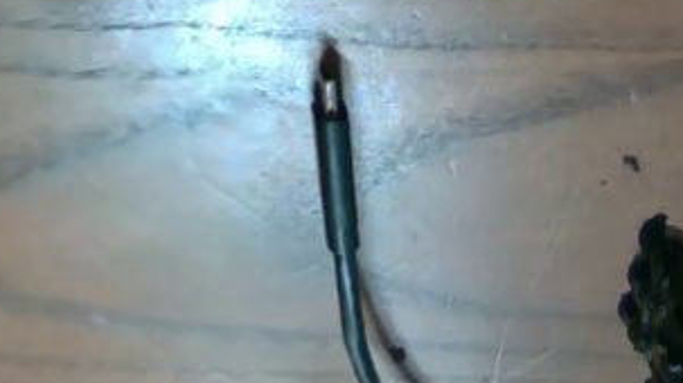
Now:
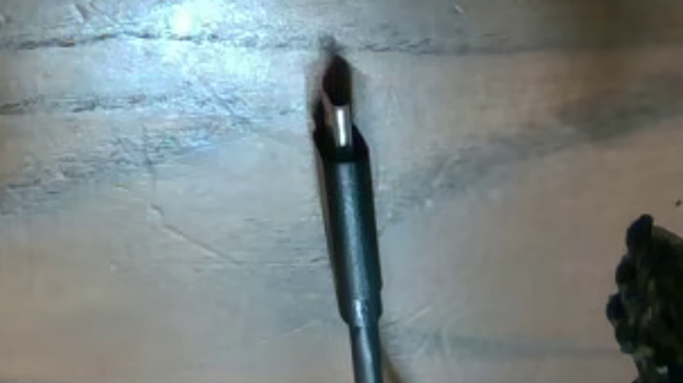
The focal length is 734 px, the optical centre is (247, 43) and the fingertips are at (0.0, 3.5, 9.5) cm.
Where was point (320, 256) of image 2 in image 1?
[317, 209]
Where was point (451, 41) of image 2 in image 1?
[415, 39]
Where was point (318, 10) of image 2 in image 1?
[316, 11]
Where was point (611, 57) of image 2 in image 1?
[537, 57]
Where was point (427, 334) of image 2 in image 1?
[405, 287]
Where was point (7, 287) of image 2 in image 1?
[78, 218]
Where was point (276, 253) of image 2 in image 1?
[284, 204]
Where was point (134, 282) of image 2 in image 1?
[173, 222]
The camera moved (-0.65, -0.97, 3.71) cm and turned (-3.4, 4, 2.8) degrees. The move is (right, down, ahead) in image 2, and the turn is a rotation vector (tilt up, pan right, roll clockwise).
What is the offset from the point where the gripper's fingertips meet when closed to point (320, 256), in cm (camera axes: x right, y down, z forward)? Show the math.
Match in image 1: (317, 209)
Lens distortion: small
Corrected for the turn = (317, 209) rotated by (3.4, -4, -2.8) degrees = (272, 161)
Shift in y = 161 - 256 = -95 px
Pixels from centre = 161 - 43 = 118 px
Depth = (focal length * move down - pixels from centre * move ahead) / shift = (734 * (-0.97) - 118 * 3.71) / (-95) = (-711.98 - 437.78) / (-95) = -1149.76 / (-95) = 12.1 cm
Right of the camera = (x - centre x) * depth / focal length = (320 - 247) * 12.1 / 734 = 1.2 cm
Down from the camera = (y - centre y) * depth / focal length = (256 - 43) * 12.1 / 734 = 3.5 cm
Offset = (right, down, depth) - fingertips = (1.2, 3.5, 12.1) - (0.0, 3.5, 9.5) = (1.2, 0.0, 2.6) cm
Would the fingertips close on that exact spot? no
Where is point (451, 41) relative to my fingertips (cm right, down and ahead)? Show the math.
Match in image 1: (415, 39)
Lens distortion: small
Corrected for the turn = (415, 39) rotated by (3.4, -4, -2.8) degrees = (361, -11)
Shift in x = 361 - 451 = -90 px
Pixels from centre = 361 - 247 = 114 px
Depth = (focal length * move right - pixels from centre * move ahead) / shift = (734 * (-0.65) - 114 * 3.71) / (-90) = (-477.1 - 422.94) / (-90) = -900.04 / (-90) = 10.0 cm
Right of the camera = (x - centre x) * depth / focal length = (451 - 247) * 10.0 / 734 = 2.8 cm
Down from the camera = (y - centre y) * depth / focal length = (41 - 43) * 10.0 / 734 = 0.0 cm
Offset = (right, down, depth) - fingertips = (2.8, 0.0, 10.0) - (0.0, 3.5, 9.5) = (2.8, -3.5, 0.5) cm
Would the fingertips close on that exact spot? no
